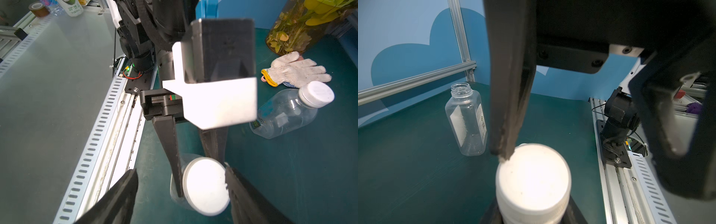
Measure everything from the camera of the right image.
**Question:** Shift the hand to face the round white plastic cap at 532,182: how much over and up or down?
**Answer:** 0.0 in to the left / 1.4 in up

